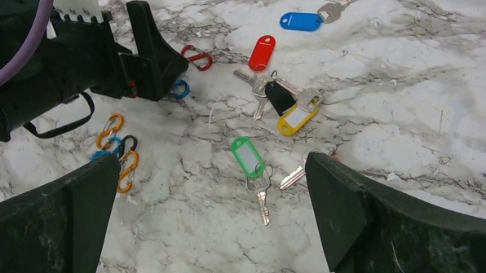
To get to the red tag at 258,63, what vertical direction in the photo does the green-tagged key at 245,154 need to move in?
(A) down (B) up
Answer:
B
From the camera's view, to reach the blue-tagged key at 293,20, which way must the red clip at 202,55 travel horizontally?
(A) left (B) right
Answer:
B
quick one: does the red tag have to move left or right to line up with the gripper?
(A) left (B) right
Answer:
A
